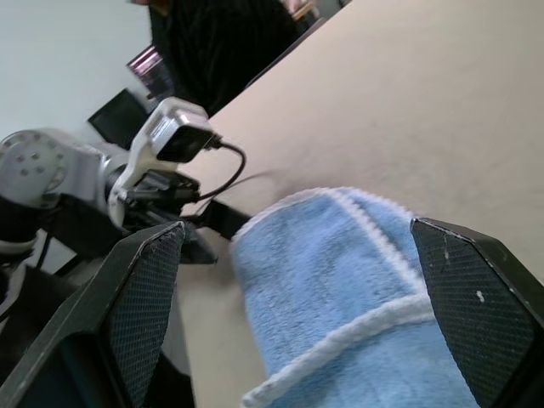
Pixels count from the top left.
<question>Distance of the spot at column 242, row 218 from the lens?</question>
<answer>0.285 m</answer>
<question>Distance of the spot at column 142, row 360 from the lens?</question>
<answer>0.069 m</answer>
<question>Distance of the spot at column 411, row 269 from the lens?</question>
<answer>0.172 m</answer>
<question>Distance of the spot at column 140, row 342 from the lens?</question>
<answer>0.068 m</answer>
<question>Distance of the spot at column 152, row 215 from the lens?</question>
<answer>0.269 m</answer>
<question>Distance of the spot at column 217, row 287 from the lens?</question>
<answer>0.289 m</answer>
